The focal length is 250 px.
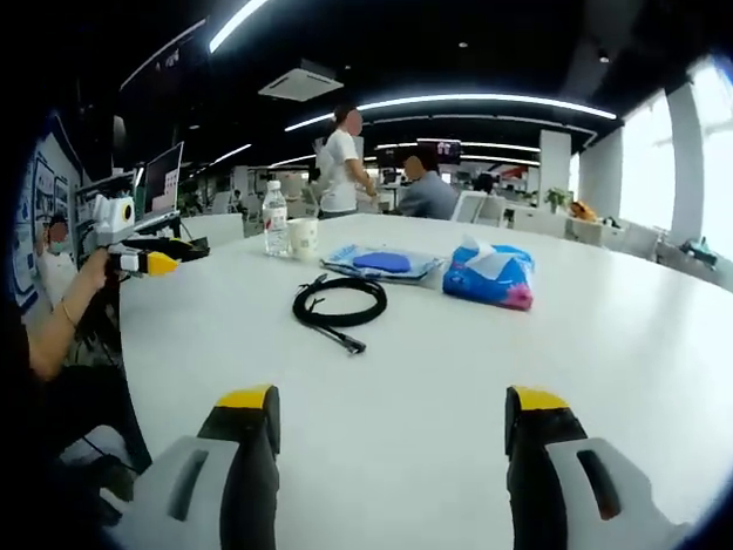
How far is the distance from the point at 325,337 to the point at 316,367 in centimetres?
5.0

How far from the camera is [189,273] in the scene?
1.566ft

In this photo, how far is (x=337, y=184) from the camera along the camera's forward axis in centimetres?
163.1

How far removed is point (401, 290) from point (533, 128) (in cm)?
629.1

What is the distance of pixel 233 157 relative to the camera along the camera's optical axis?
17.352 ft

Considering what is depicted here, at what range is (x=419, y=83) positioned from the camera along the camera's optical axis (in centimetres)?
309.1

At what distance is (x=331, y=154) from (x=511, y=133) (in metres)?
5.105

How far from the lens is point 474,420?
0.145 m

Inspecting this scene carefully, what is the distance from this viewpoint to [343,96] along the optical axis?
3672 mm

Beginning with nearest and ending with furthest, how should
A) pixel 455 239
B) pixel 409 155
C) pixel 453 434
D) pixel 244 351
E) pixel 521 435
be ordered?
pixel 521 435, pixel 453 434, pixel 244 351, pixel 455 239, pixel 409 155

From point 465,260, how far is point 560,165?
5865 millimetres

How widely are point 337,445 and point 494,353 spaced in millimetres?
170

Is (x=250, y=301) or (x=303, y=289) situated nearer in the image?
(x=250, y=301)

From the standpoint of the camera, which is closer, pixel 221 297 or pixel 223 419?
pixel 223 419

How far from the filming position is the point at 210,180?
5037mm

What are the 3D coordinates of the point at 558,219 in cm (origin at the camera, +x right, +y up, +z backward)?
(232.5, 69.7, -232.1)

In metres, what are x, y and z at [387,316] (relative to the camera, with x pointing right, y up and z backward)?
(0.025, -0.049, -0.297)

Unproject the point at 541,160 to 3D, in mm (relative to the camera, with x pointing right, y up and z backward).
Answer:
(3769, 2586, -4049)

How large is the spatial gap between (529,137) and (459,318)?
6250mm

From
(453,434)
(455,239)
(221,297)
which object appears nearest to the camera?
(453,434)

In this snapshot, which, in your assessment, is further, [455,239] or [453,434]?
[455,239]

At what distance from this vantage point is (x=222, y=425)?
0.218 ft

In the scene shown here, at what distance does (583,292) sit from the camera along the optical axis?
0.324 metres
